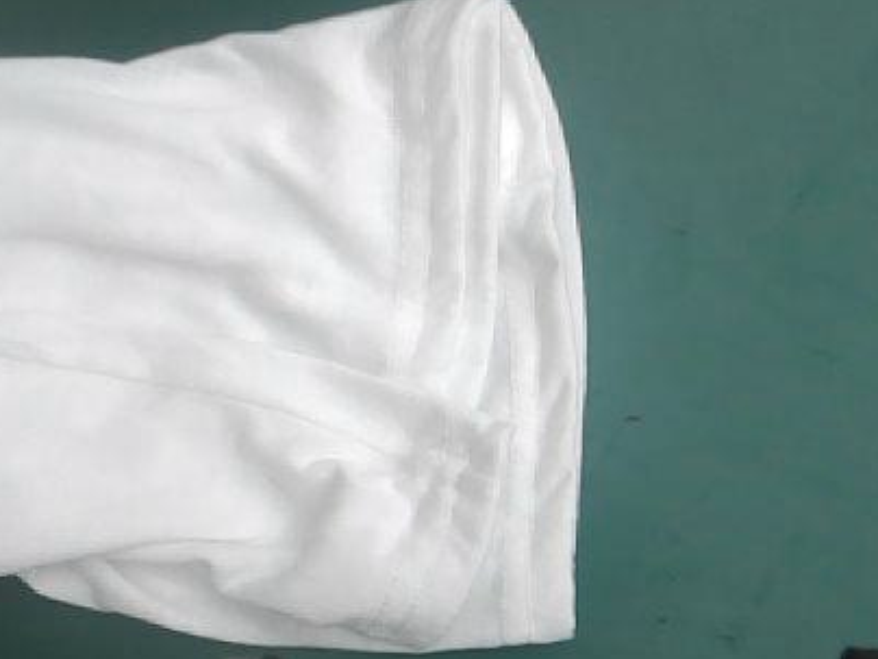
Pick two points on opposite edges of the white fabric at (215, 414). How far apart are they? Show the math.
True size ≈ 16.2 cm
Endpoints: (215, 40), (215, 636)
Size in pixels = 636 - 40 = 596 px
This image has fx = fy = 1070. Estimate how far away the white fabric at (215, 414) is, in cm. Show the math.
Depth = focal length * true size / size in pixels = 1070 * 16.2 / 596 = 29.1 cm
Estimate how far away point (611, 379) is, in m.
0.306
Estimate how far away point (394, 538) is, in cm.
29.2
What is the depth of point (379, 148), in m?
0.300
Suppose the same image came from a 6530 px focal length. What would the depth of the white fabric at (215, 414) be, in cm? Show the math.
Depth = focal length * true size / size in pixels = 6530 * 16.2 / 596 = 177.5 cm
